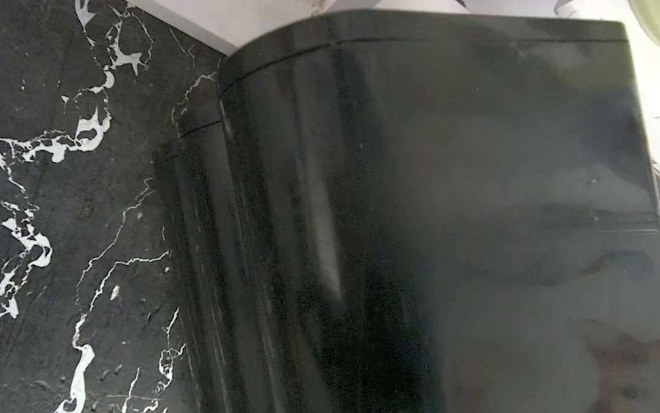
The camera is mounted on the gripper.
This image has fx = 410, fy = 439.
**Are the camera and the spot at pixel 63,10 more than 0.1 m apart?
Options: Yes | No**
Yes

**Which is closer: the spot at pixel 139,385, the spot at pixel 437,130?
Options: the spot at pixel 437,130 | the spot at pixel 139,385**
the spot at pixel 437,130

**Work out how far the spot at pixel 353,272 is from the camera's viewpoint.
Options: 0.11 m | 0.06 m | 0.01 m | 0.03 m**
0.11 m

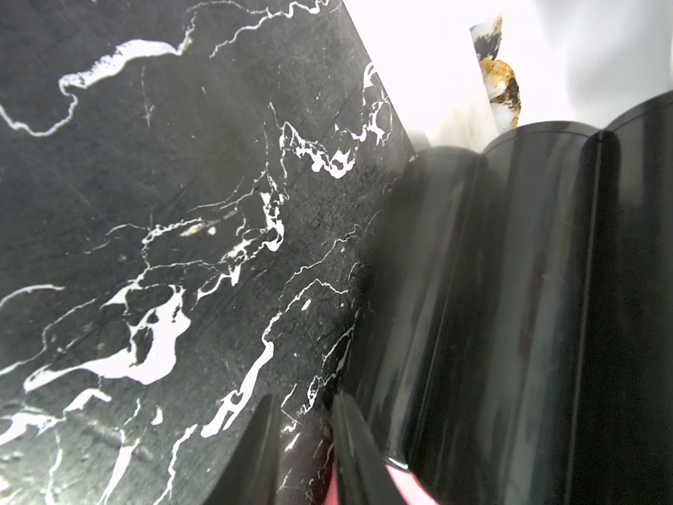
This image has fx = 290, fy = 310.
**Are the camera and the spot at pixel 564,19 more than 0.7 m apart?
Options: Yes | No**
No

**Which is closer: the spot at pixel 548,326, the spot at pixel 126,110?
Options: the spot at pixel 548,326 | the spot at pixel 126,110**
the spot at pixel 126,110

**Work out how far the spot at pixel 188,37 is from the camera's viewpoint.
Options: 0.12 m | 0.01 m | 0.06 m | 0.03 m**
0.12 m

